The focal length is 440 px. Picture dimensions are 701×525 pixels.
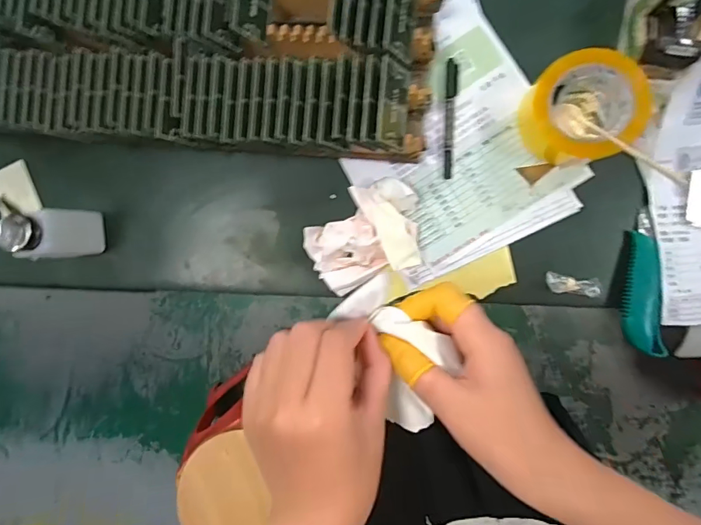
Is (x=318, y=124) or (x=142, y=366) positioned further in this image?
(x=142, y=366)

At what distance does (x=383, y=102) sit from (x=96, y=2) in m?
0.321

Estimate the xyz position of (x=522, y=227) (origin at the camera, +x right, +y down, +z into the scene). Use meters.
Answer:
(0.194, -0.042, 0.528)

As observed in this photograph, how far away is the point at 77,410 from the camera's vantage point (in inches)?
53.07

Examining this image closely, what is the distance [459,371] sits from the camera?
0.280 metres

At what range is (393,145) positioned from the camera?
1.463 ft

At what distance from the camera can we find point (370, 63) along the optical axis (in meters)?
0.418

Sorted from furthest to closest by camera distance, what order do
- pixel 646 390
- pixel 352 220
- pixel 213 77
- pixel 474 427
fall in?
pixel 646 390
pixel 352 220
pixel 213 77
pixel 474 427

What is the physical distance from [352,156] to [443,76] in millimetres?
138

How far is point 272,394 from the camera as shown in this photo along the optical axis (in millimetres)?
243

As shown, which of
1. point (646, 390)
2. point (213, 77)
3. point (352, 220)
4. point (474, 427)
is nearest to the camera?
point (474, 427)

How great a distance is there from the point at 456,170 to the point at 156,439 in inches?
50.44

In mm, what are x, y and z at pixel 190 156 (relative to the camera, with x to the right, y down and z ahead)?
(-211, -141, 555)

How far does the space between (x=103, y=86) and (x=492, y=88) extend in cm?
43.1

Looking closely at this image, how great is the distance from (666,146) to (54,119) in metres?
0.655

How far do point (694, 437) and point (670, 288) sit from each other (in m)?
1.020

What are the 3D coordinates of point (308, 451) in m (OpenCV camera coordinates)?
(-0.022, 0.094, 0.226)

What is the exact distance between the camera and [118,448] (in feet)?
4.410

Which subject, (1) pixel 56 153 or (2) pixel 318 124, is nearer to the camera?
(2) pixel 318 124

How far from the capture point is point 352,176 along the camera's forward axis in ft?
1.745

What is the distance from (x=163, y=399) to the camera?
1335 mm

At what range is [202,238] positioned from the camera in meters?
0.561

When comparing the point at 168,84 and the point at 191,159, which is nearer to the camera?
the point at 168,84
